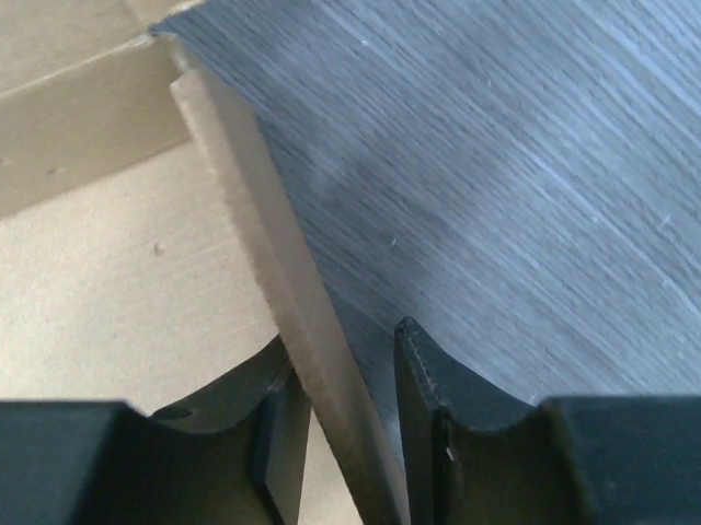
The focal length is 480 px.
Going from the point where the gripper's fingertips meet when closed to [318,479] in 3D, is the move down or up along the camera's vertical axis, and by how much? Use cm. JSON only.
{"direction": "down", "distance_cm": 5.5}

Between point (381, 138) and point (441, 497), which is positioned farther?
point (381, 138)

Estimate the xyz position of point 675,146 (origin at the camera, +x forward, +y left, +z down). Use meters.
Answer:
(0.146, -0.103, -0.037)

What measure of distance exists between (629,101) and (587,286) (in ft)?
0.194

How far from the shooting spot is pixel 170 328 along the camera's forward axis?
15.2cm

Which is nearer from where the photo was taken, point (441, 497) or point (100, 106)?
point (441, 497)

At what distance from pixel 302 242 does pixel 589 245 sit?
0.092 meters

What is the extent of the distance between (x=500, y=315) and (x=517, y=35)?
3.40 inches

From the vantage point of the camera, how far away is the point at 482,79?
0.141 meters

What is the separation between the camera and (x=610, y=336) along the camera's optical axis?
6.20 inches

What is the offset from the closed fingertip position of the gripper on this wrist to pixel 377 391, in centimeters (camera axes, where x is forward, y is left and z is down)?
(0.9, -0.8, 2.3)

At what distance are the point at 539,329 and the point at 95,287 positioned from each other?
143 millimetres

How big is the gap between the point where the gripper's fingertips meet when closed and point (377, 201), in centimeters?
4.0

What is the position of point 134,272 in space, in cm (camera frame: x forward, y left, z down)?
(14.8, 6.7, 0.3)

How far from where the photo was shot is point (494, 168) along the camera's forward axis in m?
0.146

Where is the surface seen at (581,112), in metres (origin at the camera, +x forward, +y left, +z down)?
(0.144, -0.071, -0.046)

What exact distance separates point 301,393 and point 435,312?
0.203 feet

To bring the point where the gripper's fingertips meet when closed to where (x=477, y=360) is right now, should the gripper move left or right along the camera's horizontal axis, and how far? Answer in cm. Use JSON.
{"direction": "right", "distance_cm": 4.2}

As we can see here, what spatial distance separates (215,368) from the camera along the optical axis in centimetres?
15.5

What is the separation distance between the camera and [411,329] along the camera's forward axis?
12.6 centimetres

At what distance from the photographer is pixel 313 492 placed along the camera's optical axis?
164 mm

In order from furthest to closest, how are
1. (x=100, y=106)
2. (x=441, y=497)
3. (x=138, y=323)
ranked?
(x=138, y=323), (x=100, y=106), (x=441, y=497)

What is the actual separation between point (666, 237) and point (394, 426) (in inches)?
4.32

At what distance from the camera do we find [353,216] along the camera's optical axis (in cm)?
14.8

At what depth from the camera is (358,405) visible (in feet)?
0.392

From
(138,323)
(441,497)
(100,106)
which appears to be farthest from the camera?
(138,323)
